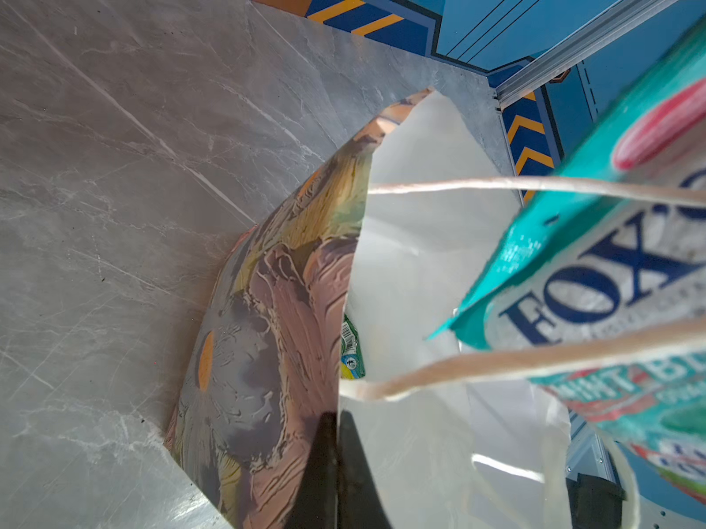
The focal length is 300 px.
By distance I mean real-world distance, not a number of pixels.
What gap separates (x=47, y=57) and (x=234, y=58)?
0.606 feet

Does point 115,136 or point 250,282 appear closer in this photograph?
point 250,282

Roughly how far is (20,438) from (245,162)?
1.011 ft

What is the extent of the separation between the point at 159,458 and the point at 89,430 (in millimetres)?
62

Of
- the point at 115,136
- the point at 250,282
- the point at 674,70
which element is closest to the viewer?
the point at 674,70

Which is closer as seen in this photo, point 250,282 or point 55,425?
point 250,282

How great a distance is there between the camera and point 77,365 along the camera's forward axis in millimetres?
245

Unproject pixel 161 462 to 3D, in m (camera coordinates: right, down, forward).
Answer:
(-0.177, 0.171, 0.267)

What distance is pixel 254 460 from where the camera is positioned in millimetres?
109

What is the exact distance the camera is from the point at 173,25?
0.333m

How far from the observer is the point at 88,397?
24.6 cm

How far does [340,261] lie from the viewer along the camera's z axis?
88mm

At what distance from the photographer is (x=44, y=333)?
0.236 m

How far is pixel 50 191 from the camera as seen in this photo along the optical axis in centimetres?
25.1

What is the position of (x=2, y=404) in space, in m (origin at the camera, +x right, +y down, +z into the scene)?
(-0.272, 0.102, 0.217)

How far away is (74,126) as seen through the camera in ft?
0.876

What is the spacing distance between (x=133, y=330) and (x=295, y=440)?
25.9 cm

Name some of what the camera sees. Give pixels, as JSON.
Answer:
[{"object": "green packet", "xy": [351, 349]}, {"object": "teal snack packet", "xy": [640, 256]}]
